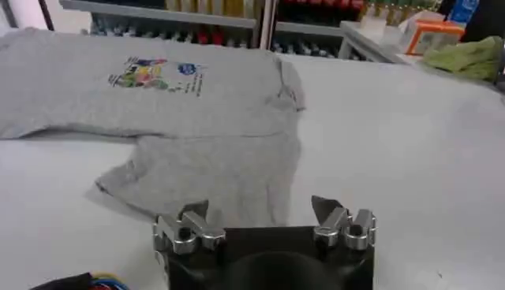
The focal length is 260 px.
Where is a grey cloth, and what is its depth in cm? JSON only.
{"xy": [233, 171], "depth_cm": 28.2}
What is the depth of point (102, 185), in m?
0.238
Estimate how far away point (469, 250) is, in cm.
23.5
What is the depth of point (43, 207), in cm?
21.9
